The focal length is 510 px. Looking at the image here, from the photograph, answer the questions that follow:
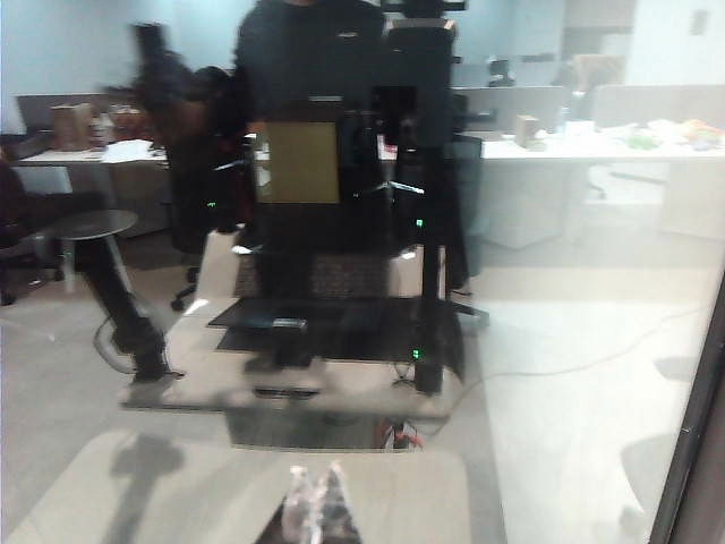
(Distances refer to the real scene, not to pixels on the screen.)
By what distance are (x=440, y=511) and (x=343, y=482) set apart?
0.175 meters

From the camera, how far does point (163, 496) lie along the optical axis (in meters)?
0.886

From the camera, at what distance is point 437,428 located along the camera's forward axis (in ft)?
3.377

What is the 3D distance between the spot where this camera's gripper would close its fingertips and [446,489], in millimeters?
884

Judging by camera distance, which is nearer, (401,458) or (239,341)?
(401,458)

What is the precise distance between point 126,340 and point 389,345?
0.568 m

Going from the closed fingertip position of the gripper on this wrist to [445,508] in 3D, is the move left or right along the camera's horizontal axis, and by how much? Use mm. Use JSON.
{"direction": "right", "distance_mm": 137}

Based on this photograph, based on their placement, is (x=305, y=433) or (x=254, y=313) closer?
(x=305, y=433)

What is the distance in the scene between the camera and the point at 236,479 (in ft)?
3.013

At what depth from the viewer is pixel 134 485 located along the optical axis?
0.908 m

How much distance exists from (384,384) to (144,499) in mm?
498

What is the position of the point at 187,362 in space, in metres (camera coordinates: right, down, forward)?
(-0.424, 0.215, 1.207)

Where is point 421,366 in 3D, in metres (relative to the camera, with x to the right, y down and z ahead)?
(0.114, 0.207, 1.107)

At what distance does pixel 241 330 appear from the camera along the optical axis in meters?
1.272

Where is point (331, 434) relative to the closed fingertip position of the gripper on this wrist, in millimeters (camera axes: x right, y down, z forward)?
(-66, 290, 931)

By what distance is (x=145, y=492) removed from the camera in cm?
89.4

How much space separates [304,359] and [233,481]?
333 mm

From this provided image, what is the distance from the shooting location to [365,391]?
3.596ft

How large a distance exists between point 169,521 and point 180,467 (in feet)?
0.392

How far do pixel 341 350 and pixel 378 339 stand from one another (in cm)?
9.3

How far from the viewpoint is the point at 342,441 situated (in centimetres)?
101.2

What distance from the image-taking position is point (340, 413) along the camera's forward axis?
1048 millimetres

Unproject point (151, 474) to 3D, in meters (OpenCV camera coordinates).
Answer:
(-0.392, 0.368, 0.933)
